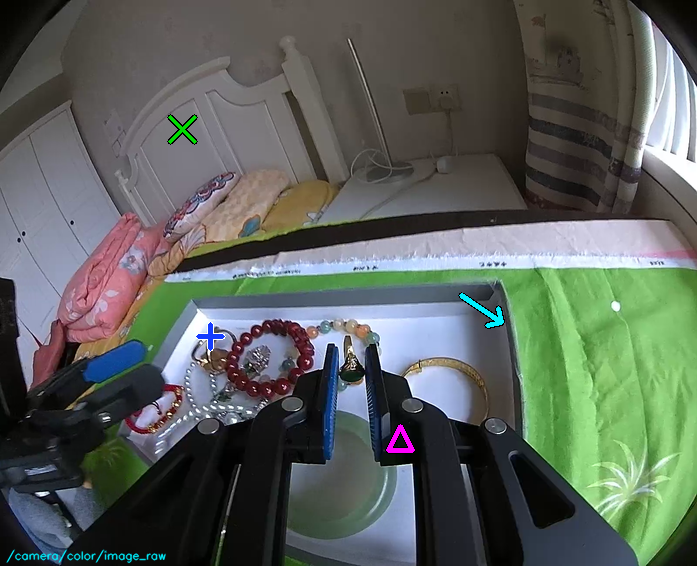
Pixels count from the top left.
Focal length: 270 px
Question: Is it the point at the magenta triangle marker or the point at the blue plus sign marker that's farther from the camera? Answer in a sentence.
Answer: Between the point at the blue plus sign marker and the point at the magenta triangle marker, the one that lies farther from the camera is the point at the blue plus sign marker.

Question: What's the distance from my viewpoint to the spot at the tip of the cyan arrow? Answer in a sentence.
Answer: From the viewpoint of this photo, the spot at the tip of the cyan arrow is 14.1 centimeters away.

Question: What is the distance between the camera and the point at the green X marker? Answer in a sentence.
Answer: From the lens, the point at the green X marker is about 87.0 centimeters away.

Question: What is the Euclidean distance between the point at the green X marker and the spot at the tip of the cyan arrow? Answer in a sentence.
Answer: A straight line from the point at the green X marker to the spot at the tip of the cyan arrow would be 133.7 centimeters long.

